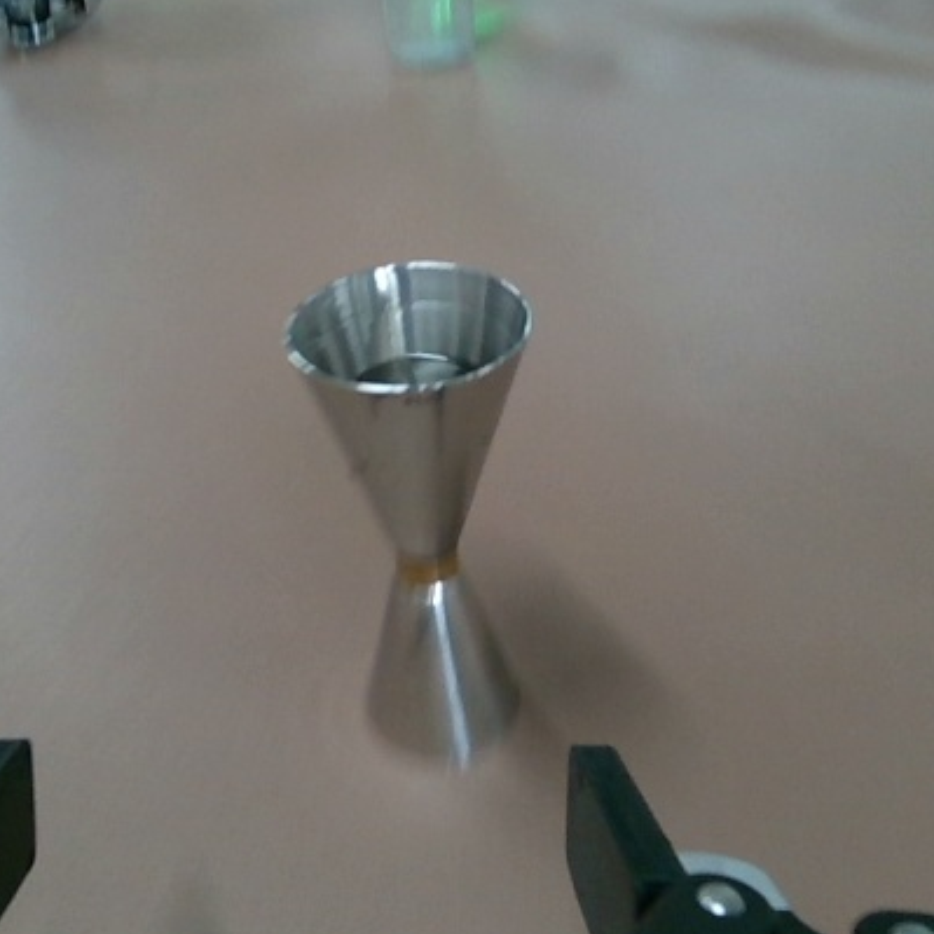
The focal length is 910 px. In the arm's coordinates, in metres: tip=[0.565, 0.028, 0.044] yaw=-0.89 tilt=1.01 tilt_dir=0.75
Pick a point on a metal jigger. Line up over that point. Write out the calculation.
Metal jigger: pixel (408, 349)
Going straight down, the gripper lands at: (348, 896)
Offset right in the picture ≈ 0.027 m
Offset up in the picture ≈ 0.065 m
Picture right, in the arm's axes = (cos(yaw), sin(yaw)) = (cos(-0.89), sin(-0.89)) = (0.629, -0.777)
Picture up, in the arm's axes = (-sin(yaw), cos(yaw)) = (0.777, 0.629)
Move = offset right × picture right + offset up × picture up = 0.027 × (0.629, -0.777) + 0.065 × (0.777, 0.629) = (0.067, 0.020) m
Target = tip + move = (0.565, 0.028) + (0.067, 0.020) = (0.632, 0.048) m
Length of the move = √(0.067² + 0.020²) = 0.070 m
Already lined up (within 0.02 m)? 0.070 ≥ 0.02, so no
